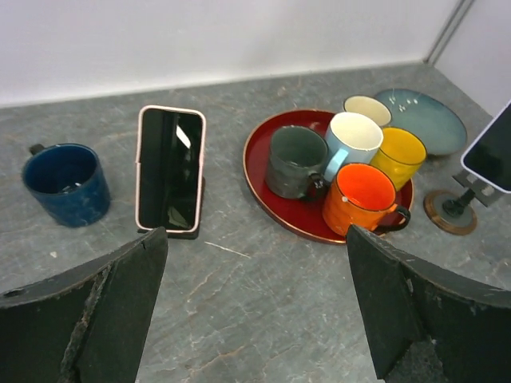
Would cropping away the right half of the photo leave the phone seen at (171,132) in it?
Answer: Yes.
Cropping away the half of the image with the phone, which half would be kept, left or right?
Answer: Right.
